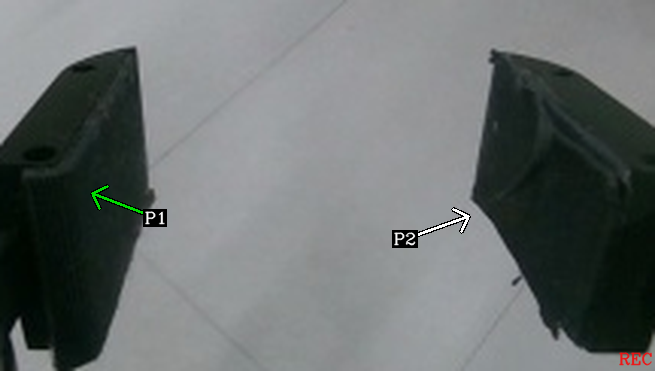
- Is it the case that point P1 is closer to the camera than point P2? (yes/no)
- Yes.
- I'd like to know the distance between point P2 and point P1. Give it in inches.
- Approximately 4.5in.
